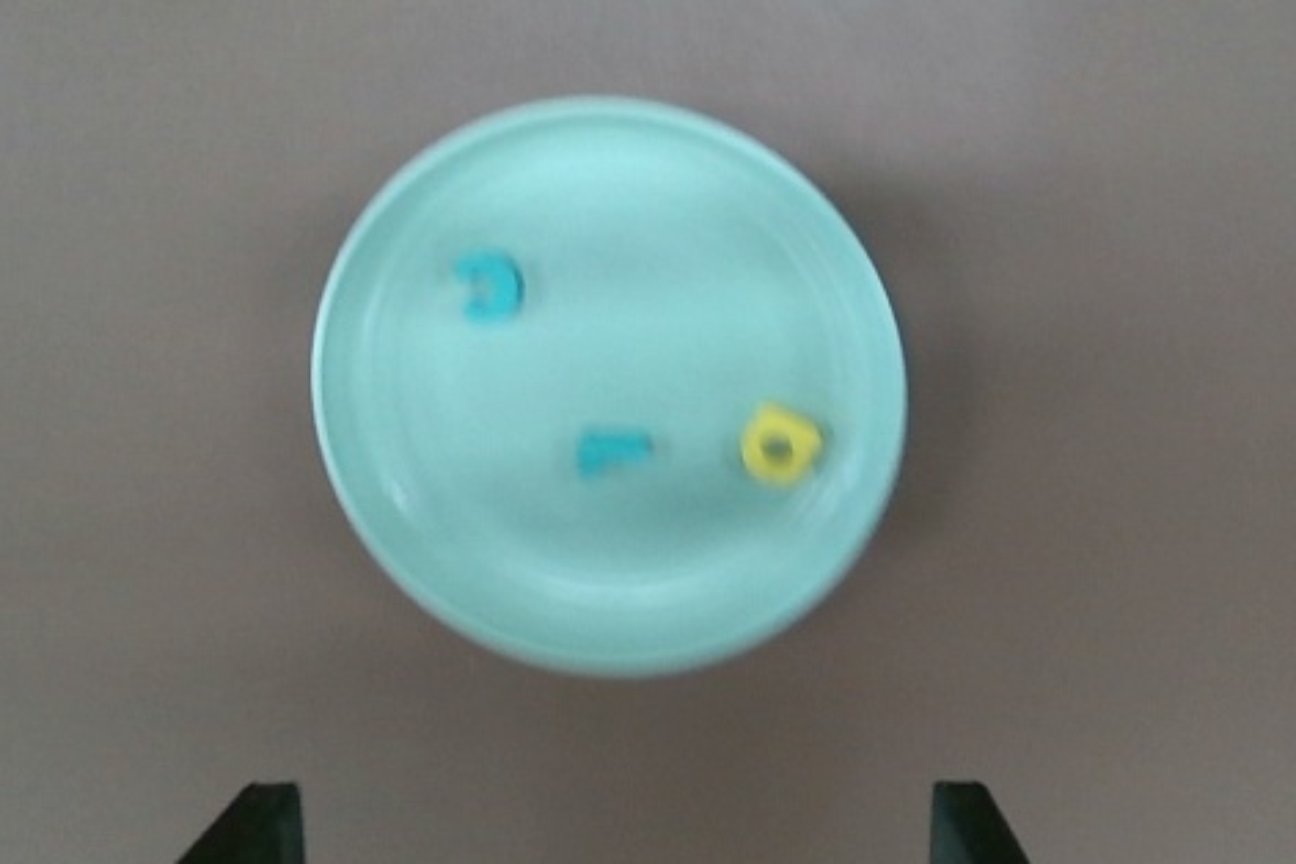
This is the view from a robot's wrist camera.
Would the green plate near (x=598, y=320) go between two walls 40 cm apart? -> yes
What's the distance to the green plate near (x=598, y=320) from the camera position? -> about 36.7 cm
